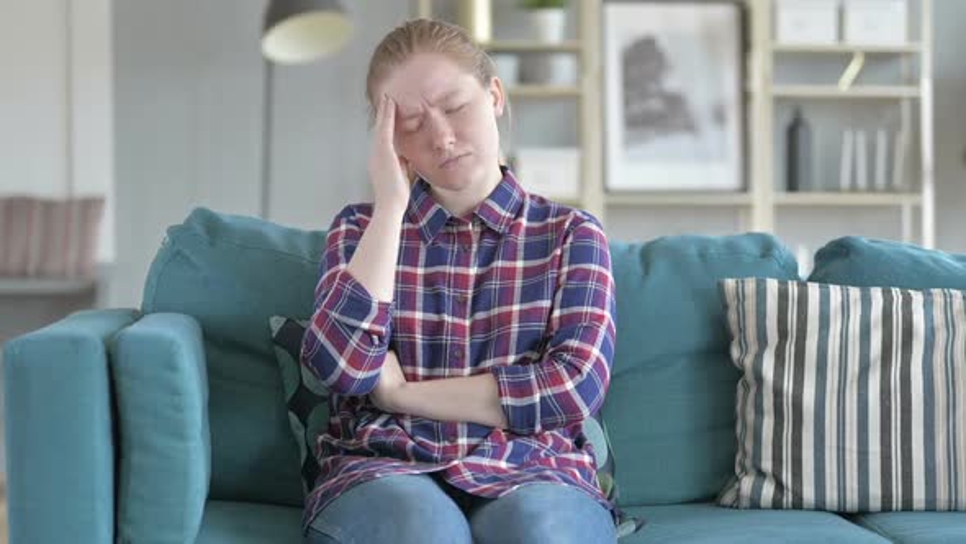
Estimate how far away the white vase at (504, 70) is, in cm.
480.1
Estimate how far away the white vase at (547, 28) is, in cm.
478.9
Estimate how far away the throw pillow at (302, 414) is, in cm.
202.1
